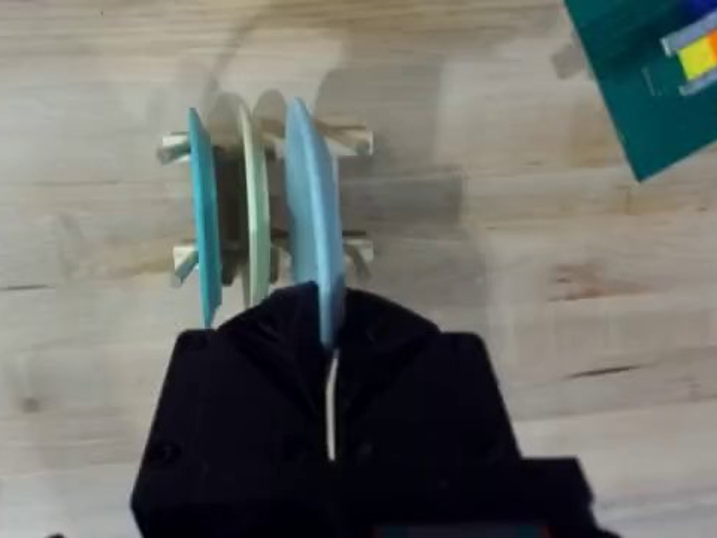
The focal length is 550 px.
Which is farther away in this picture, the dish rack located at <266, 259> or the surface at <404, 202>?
surface at <404, 202>
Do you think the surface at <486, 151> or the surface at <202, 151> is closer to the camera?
surface at <202, 151>
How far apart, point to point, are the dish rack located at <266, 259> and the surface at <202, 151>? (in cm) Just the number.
7
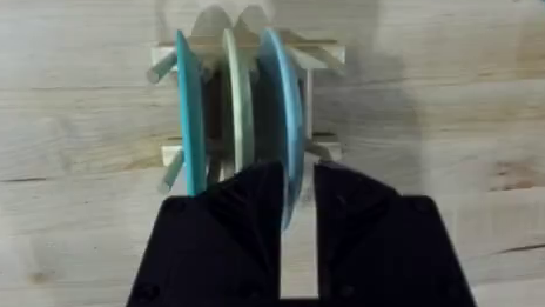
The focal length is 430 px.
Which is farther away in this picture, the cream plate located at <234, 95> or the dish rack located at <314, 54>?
dish rack
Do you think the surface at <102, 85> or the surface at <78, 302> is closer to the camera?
surface at <102, 85>
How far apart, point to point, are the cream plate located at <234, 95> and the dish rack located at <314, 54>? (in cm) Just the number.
10
